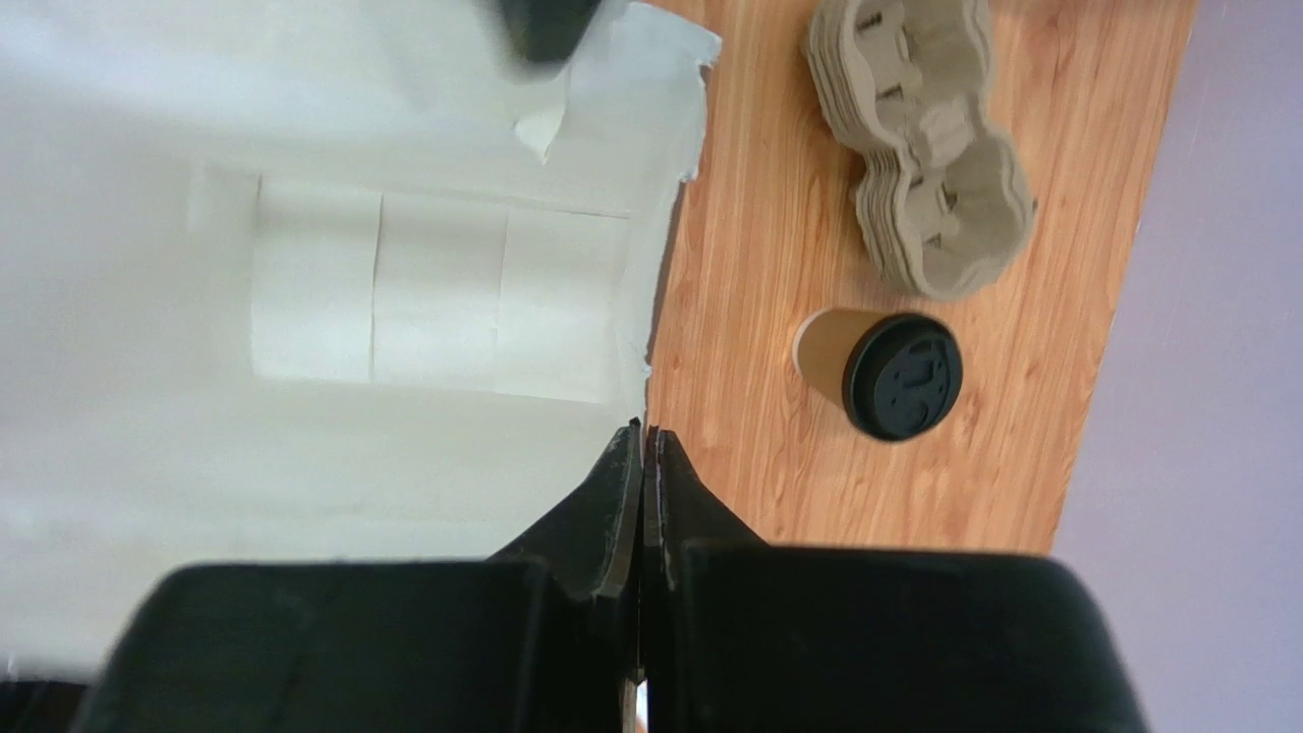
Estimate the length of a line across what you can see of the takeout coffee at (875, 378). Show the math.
True size ≈ 8.0 cm
Opposite edges: (872, 436), (880, 313)
Apparent size = √((880 - 872)² + (436 - 313)²) = 123 px
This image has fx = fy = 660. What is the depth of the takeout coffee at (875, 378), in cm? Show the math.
Distance = focal length × true size / apparent size = 660 × 8.0 / 123 = 42.9 cm
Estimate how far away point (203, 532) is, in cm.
38.9
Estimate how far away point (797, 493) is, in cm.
54.6
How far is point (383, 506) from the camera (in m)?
0.413
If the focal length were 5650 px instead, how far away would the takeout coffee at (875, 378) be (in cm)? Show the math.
Distance = focal length × true size / apparent size = 5650 × 8.0 / 123 = 367.5 cm
